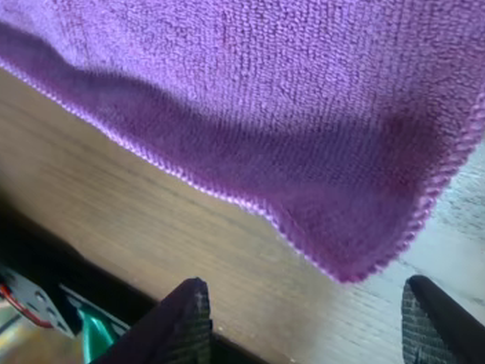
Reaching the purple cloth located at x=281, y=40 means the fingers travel 0.5cm to the left, 4.9cm up and 4.2cm forward.
